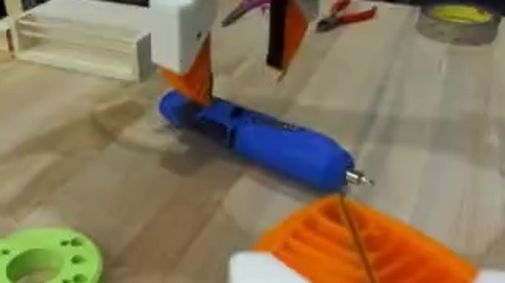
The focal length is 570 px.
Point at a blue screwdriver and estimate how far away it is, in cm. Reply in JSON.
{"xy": [287, 148], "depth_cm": 47.9}
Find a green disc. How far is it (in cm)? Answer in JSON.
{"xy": [35, 279], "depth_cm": 39.8}
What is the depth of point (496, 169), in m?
0.517
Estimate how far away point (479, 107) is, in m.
0.614
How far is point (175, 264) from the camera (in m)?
0.414
